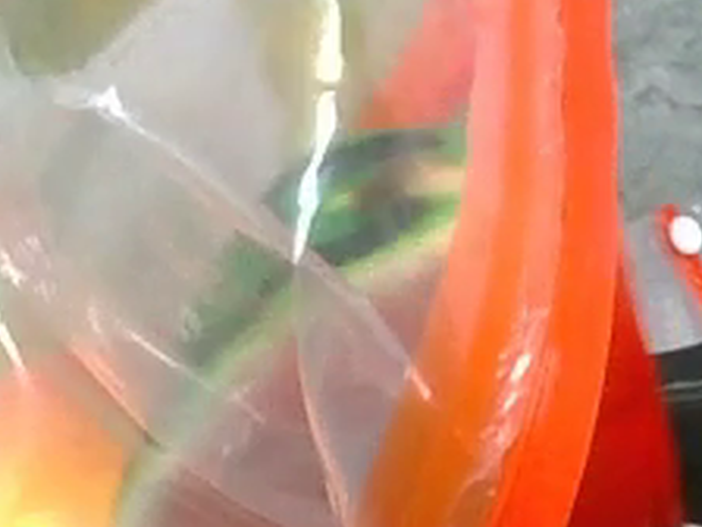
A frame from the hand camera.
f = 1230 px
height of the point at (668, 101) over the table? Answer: ~0.0 in
